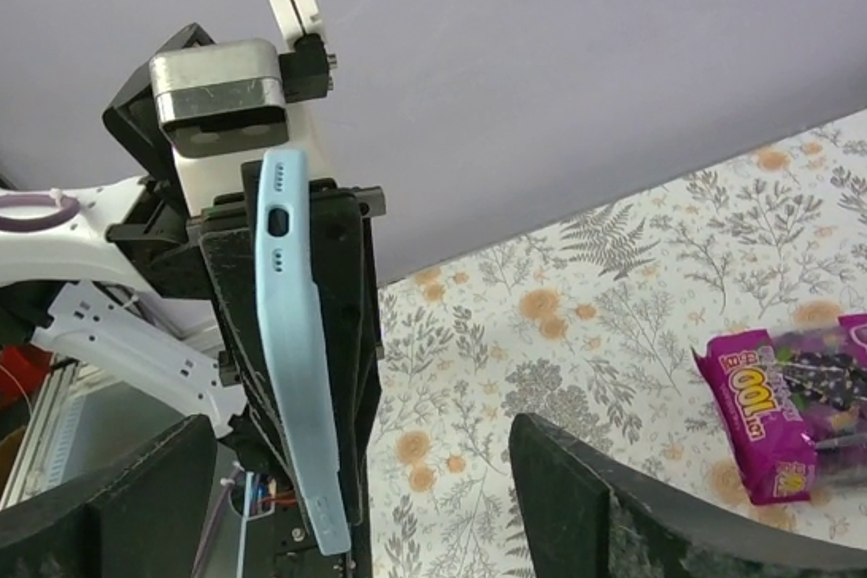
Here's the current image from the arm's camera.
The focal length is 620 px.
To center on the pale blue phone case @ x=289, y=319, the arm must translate left.
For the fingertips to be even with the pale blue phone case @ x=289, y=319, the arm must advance 1.3 centimetres.
